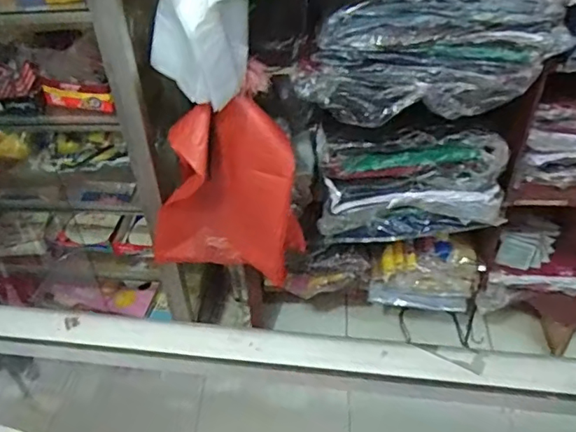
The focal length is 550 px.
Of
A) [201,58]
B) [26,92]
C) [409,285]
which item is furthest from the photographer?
[409,285]

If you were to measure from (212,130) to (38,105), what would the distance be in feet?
1.19

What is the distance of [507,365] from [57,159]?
111.3 centimetres

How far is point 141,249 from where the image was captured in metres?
1.38

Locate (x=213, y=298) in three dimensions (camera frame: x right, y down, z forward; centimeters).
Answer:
(-23.1, 25.1, 166.8)

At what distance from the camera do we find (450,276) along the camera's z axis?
54.42 inches

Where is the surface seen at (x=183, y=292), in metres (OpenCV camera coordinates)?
(-0.262, 0.189, 1.348)

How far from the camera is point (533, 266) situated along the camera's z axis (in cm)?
142.7

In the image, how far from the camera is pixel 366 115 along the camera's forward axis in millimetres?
994

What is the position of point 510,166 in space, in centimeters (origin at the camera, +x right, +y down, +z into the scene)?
(42.9, -9.9, 111.8)

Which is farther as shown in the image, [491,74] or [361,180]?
[361,180]

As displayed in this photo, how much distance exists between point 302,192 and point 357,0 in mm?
406

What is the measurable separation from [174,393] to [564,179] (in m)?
0.94

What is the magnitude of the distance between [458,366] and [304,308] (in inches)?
52.48

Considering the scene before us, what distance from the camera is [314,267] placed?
140.2cm

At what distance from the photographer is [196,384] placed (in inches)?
23.95

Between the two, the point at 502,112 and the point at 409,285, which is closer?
the point at 502,112

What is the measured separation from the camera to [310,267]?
1395 mm

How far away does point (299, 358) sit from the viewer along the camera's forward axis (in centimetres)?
39.4

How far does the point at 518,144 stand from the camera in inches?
42.33

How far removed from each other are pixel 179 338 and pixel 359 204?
0.79 m

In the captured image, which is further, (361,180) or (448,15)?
(361,180)

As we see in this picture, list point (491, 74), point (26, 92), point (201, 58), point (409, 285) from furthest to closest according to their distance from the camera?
point (409, 285)
point (26, 92)
point (491, 74)
point (201, 58)
